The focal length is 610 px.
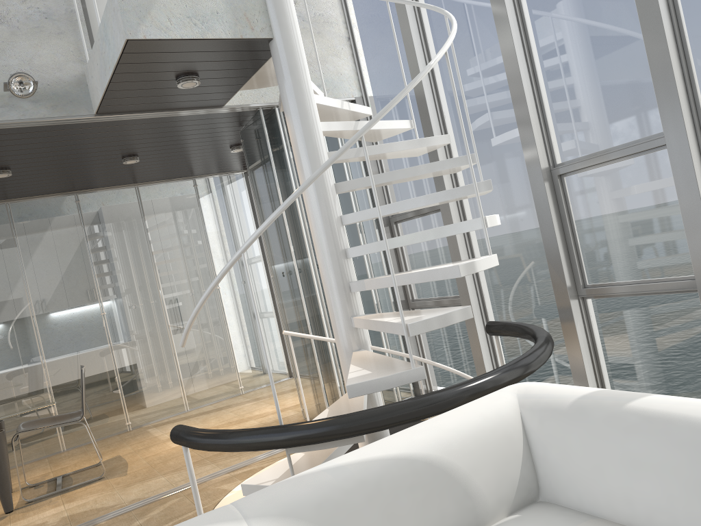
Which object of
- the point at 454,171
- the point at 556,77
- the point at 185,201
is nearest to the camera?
the point at 556,77

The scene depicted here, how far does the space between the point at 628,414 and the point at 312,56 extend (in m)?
4.12

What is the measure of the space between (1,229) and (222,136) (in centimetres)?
265

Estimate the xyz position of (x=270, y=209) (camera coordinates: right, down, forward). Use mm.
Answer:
(-678, -451, 5159)

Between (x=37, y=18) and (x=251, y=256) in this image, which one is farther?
(x=251, y=256)

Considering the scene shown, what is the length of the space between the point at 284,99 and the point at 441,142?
1.09 meters

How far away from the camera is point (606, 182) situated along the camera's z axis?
351cm

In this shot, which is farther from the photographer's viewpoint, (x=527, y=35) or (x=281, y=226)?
(x=281, y=226)

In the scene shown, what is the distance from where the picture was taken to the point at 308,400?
5.29 meters

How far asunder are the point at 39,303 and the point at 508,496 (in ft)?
19.0

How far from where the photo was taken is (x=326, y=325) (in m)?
4.99

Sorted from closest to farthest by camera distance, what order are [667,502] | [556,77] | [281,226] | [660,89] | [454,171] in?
[667,502] < [660,89] < [556,77] < [454,171] < [281,226]

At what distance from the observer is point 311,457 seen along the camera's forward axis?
3.08 m

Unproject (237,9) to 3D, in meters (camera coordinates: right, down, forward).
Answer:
(-0.65, -1.44, 3.47)

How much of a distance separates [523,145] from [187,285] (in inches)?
182

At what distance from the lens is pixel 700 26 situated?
2.92m

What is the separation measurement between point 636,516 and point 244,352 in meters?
6.01

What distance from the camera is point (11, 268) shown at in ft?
20.7

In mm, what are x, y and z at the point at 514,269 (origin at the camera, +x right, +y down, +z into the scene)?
(1150, 46, 4257)

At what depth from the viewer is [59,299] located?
649cm

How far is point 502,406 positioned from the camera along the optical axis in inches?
87.4

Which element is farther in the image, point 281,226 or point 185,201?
point 185,201

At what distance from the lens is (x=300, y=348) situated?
5204 millimetres
